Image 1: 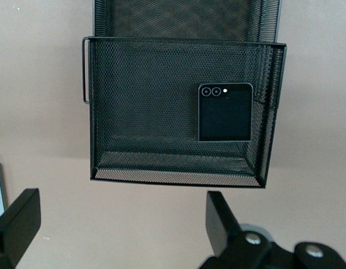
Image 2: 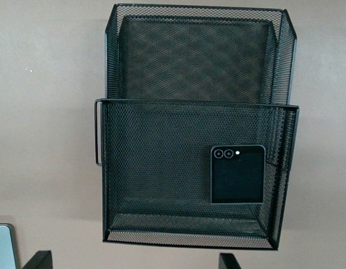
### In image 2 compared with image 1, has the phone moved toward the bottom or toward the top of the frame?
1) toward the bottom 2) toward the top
1

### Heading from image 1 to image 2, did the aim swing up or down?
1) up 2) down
1

